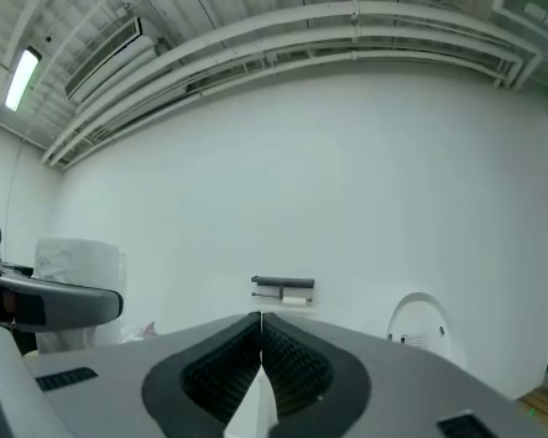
The distance from the camera to point x=239, y=251 is 1.139 meters.
Of point x=115, y=102 and point x=299, y=269, the more distant from the viewpoint is point x=115, y=102.
Straight-line distance, point x=299, y=269 to point x=374, y=257: 0.416 meters.
distance from point x=239, y=251 to point x=115, y=102 is roughly 2.091 meters
